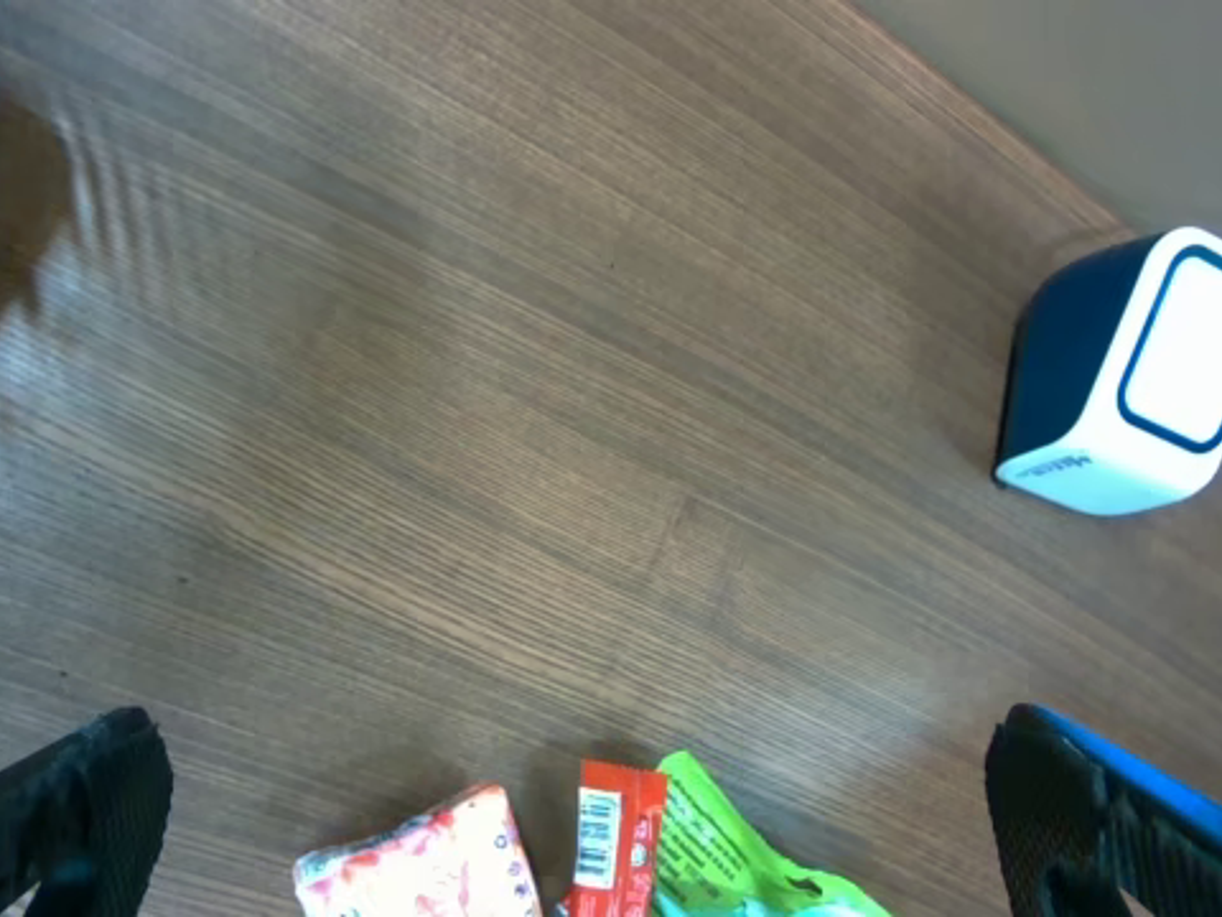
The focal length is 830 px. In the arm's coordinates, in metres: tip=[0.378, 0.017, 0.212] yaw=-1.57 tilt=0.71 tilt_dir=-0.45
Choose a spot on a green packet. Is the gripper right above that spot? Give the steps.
Green packet: pixel (724, 877)
Spot straight below the gripper: (365, 647)
Error right in the picture ~ 0.138 m
Error up in the picture ~ -0.089 m
Picture right, in the arm's axes = (cos(yaw), sin(yaw)) = (cos(-1.57), sin(-1.57)) = (0.001, -1.000)
Picture up, in the arm's axes = (-sin(yaw), cos(yaw)) = (1.000, 0.001)
Move = error right * picture right + error up * picture up = 0.138 * (0.001, -1.000) + (-0.089) * (1.000, 0.001) = (-0.089, -0.138) m
Target = tip + move = (0.378, 0.017) + (-0.089, -0.138) = (0.289, -0.121) m
Length of the move = sqrt((-0.089)**2 + (-0.138)**2) = 0.164 m
Lined up (within 0.02 m)? 0.164 >= 0.02, so no
